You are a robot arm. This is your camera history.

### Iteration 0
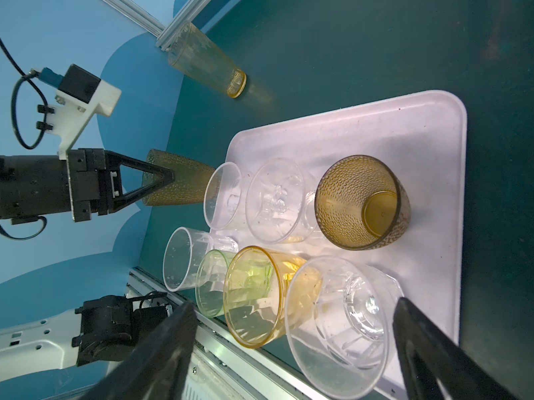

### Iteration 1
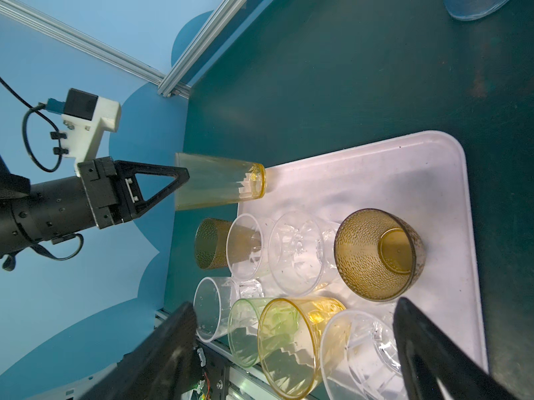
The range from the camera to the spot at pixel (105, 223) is 268 mm.
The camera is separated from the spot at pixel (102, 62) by 722 mm.
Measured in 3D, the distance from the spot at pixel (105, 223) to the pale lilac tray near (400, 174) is 340 mm.
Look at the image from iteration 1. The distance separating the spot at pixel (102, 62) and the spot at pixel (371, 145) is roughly 846 mm.
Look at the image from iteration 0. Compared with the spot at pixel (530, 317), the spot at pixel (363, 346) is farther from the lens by 59 mm.
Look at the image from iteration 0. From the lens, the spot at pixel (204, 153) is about 565 mm away.
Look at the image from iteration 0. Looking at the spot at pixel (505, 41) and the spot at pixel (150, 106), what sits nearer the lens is the spot at pixel (505, 41).
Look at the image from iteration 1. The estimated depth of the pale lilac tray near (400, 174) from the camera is 252 mm.
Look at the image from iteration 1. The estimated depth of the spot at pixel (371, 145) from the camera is 276 mm.
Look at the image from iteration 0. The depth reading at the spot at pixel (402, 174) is 224 mm.
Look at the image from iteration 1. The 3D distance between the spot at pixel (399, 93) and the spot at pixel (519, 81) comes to 110 mm.
